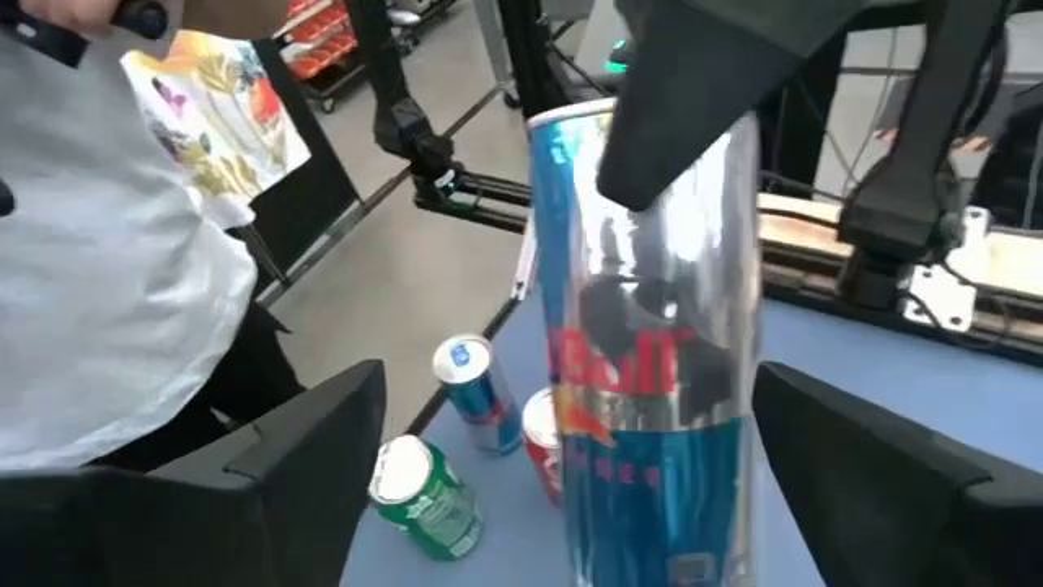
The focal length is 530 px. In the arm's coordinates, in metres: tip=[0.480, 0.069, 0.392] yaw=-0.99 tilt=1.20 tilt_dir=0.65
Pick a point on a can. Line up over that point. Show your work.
Can: at (654, 341)
Spot straight below the gripper: (588, 448)
Error right in the picture ≈ 0.018 m
Error up in the picture ≈ 0.012 m
Picture right, in the arm's axes = (cos(yaw), sin(yaw)) = (cos(-0.99), sin(-0.99)) = (0.549, -0.836)
Picture up, in the arm's axes = (-sin(yaw), cos(yaw)) = (0.836, 0.549)
Move = error right × picture right + error up × picture up = 0.018 × (0.549, -0.836) + 0.012 × (0.836, 0.549) = (0.020, -0.008) m
New position = tip + move = (0.480, 0.069) + (0.020, -0.008) = (0.500, 0.061) m
Distance to move = √(0.020² + (-0.008)²) = 0.022 m
Lined up before the move (within 0.02 m)? 0.022 ≥ 0.02, so no
